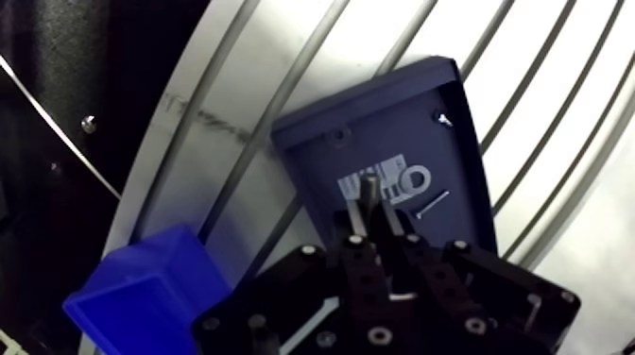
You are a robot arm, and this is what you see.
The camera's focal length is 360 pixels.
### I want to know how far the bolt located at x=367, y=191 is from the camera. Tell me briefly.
From where the picture was taken, the bolt located at x=367, y=191 is about 17 centimetres away.

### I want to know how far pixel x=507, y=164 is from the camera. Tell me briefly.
From where the picture was taken, pixel x=507, y=164 is about 26 centimetres away.

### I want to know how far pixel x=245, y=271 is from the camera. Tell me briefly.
From where the picture was taken, pixel x=245, y=271 is about 30 centimetres away.

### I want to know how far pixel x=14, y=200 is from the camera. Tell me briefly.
From where the picture was taken, pixel x=14, y=200 is about 132 centimetres away.

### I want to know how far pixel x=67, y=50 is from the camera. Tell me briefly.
From where the picture was taken, pixel x=67, y=50 is about 110 centimetres away.

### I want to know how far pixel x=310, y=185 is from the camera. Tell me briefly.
From where the picture was taken, pixel x=310, y=185 is about 26 centimetres away.

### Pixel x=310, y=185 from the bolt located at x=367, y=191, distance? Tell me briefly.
The 3D distance between pixel x=310, y=185 and the bolt located at x=367, y=191 comes to 9 centimetres.

